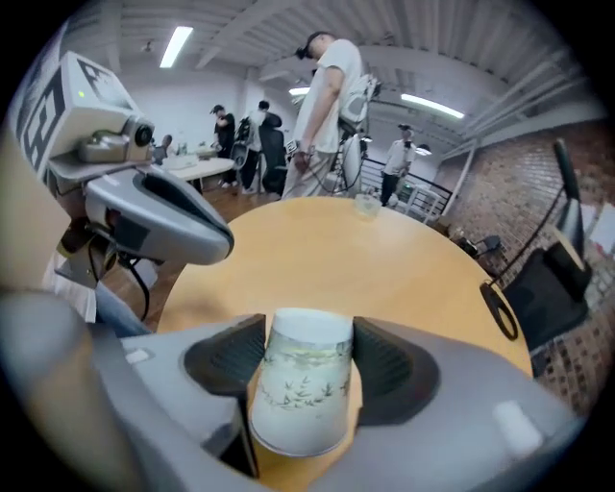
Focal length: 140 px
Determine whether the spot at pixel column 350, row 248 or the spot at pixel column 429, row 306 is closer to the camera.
the spot at pixel column 429, row 306

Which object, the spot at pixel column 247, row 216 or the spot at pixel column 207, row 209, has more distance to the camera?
the spot at pixel column 247, row 216

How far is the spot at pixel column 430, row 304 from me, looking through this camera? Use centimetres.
23.8 centimetres

